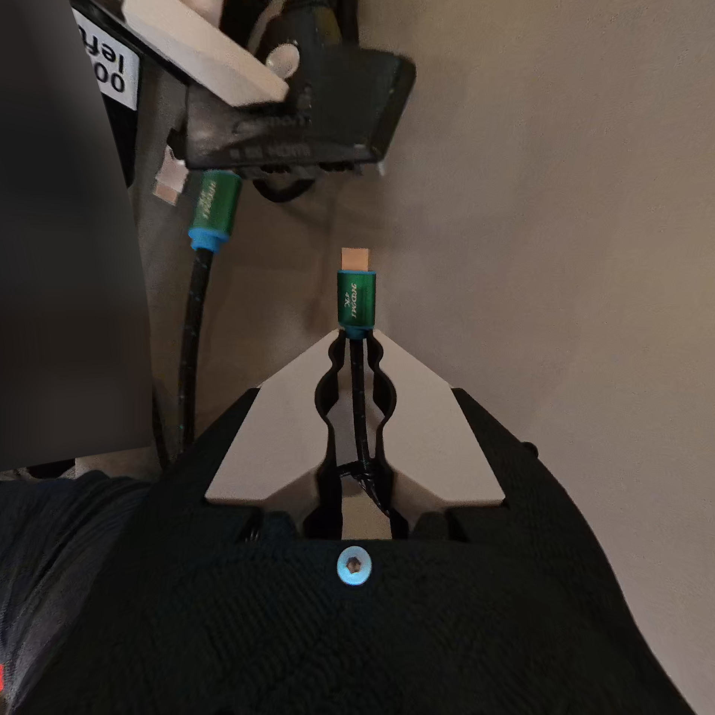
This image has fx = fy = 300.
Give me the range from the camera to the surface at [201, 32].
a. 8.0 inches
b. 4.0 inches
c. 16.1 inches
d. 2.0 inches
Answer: b
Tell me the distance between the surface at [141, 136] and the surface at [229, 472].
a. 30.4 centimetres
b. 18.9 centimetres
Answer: a
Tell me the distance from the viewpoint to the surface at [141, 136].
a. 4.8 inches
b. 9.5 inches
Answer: b
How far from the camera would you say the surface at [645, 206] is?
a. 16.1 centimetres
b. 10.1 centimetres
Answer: a
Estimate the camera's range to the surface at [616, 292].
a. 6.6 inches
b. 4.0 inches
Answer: a
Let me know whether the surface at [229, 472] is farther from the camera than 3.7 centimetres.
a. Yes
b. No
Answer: a
